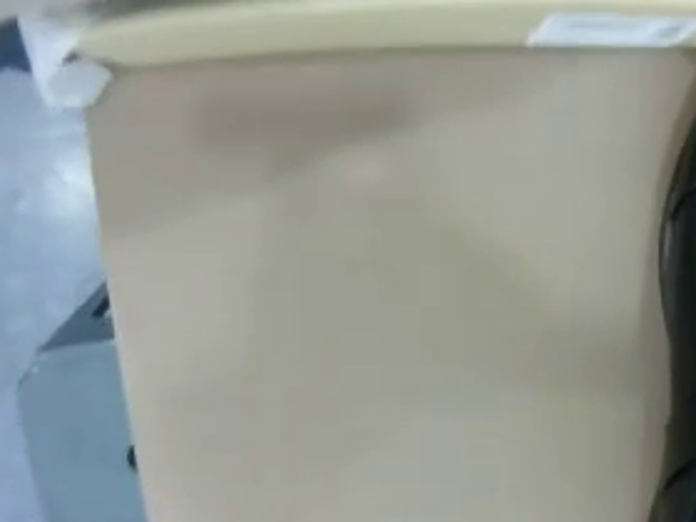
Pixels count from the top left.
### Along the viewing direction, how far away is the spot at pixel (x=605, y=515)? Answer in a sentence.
I'd estimate 14.6 inches.

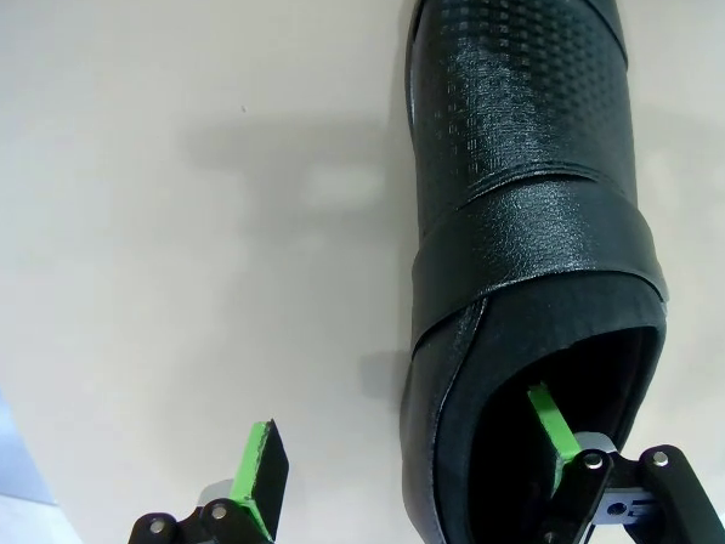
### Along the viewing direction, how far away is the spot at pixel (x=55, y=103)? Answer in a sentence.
I'd estimate 5.7 inches.

